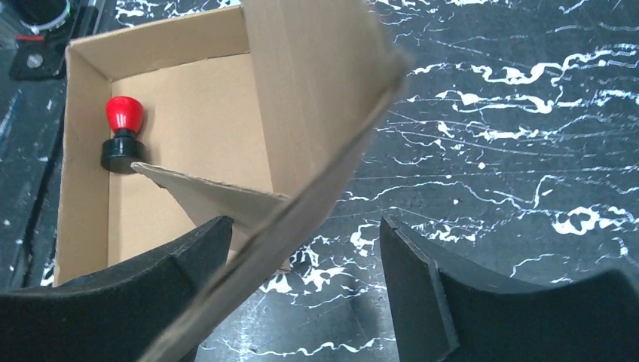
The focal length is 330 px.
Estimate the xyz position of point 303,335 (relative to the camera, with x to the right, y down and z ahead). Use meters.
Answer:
(-0.015, 0.133, 0.287)

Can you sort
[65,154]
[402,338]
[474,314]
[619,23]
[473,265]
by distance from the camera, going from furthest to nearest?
[619,23], [65,154], [402,338], [473,265], [474,314]

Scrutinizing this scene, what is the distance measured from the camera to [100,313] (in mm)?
61

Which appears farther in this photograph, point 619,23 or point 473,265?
point 619,23

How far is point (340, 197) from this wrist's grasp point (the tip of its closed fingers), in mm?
182

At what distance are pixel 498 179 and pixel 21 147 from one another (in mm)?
536

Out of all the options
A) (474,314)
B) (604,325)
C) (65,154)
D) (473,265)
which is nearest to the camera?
(604,325)

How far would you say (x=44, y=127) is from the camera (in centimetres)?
39.2

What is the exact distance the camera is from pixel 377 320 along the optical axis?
28.7cm

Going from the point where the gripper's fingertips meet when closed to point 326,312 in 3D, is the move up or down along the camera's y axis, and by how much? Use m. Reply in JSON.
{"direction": "down", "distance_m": 0.097}

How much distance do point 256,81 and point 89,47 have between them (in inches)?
6.98

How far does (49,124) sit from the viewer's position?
39.3 cm

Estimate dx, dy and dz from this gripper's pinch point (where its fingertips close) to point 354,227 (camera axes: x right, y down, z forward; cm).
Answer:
(4.1, 2.4, 16.8)

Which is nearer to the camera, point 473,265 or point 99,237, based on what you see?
point 473,265

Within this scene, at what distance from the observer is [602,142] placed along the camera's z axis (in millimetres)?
329

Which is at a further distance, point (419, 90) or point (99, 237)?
point (419, 90)

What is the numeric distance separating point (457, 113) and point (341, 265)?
0.672 ft

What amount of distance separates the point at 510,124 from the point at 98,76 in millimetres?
458

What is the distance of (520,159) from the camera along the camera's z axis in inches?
12.96

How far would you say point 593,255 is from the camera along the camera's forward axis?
11.51 inches

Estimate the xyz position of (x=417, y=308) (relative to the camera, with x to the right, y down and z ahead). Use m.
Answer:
(0.029, 0.037, 0.096)

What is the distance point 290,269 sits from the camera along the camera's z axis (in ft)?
1.01

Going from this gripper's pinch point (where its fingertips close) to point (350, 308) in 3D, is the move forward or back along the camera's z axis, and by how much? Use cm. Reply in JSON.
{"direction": "forward", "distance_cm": 14.3}

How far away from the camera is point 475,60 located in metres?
0.38

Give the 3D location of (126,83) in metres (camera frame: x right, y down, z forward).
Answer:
(-0.232, -0.121, 0.387)

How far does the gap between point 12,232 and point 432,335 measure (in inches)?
17.47

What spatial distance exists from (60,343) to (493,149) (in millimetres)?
364
